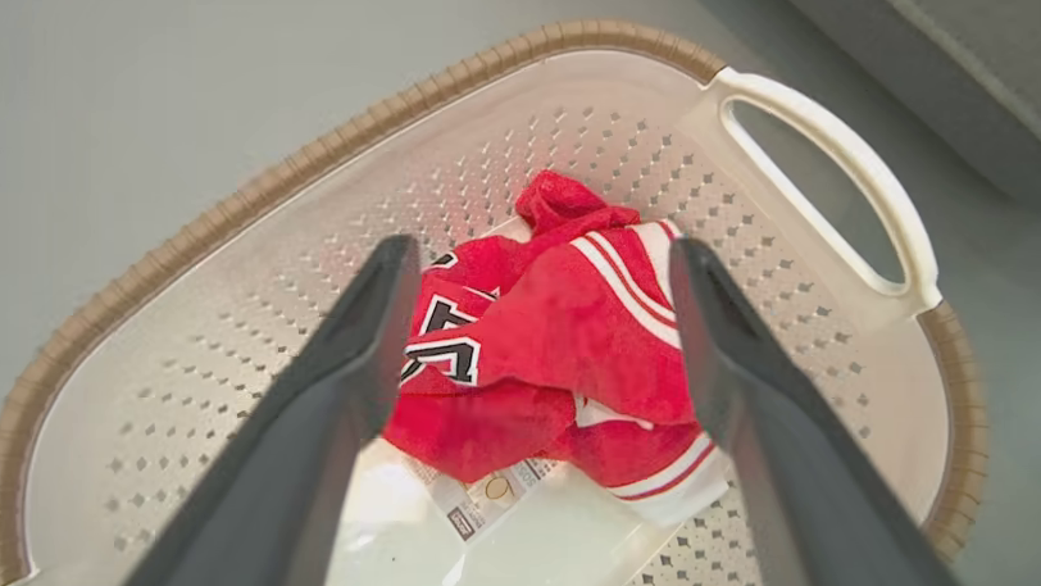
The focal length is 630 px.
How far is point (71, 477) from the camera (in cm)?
19.1
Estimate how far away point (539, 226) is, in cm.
33.4
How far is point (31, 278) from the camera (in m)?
0.352
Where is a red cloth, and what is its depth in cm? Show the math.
Location: (544, 367)
Opposite edges: (546, 456), (607, 206)
Size in the image = sqrt((607 - 546)^2 + (456 - 206)^2) = 257 px
Actual size: about 12.7 cm
Distance = focal length * actual size / size in the image = 630 * 12.7 / 257 = 31.1 cm
